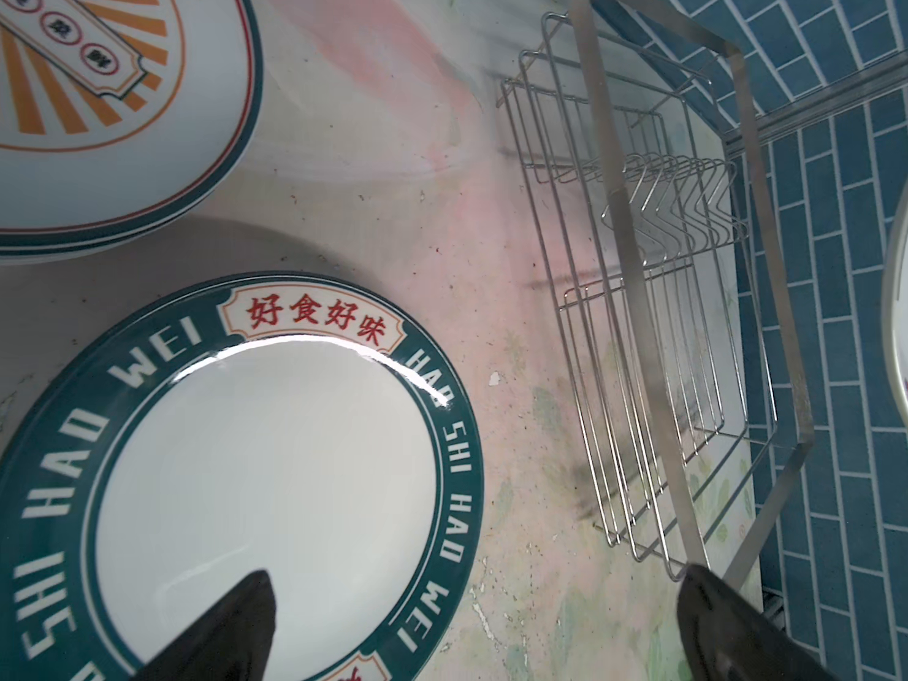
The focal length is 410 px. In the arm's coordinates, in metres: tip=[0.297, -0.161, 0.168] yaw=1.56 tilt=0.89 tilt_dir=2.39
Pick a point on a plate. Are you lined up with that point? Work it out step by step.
Plate: at (254, 431)
Where the gripper would land if it went straight down: (280, 495)
Offset right in the image ≈ -0.014 m
Offset up in the image ≈ 0.030 m
Image right, in the arm's axes = (cos(yaw), sin(yaw)) = (cos(1.56), sin(1.56)) = (0.011, 1.000)
Image up, in the arm's axes = (-sin(yaw), cos(yaw)) = (-1.000, 0.011)
Move = offset right · image right + offset up · image up = -0.014 · (0.011, 1.000) + 0.030 · (-1.000, 0.011) = (-0.030, -0.014) m
Target = tip + move = (0.297, -0.161) + (-0.030, -0.014) = (0.267, -0.175) m
Distance to move = √((-0.030)² + (-0.014)²) = 0.033 m
Lined up (within 0.02 m)? 0.033 ≥ 0.02, so no
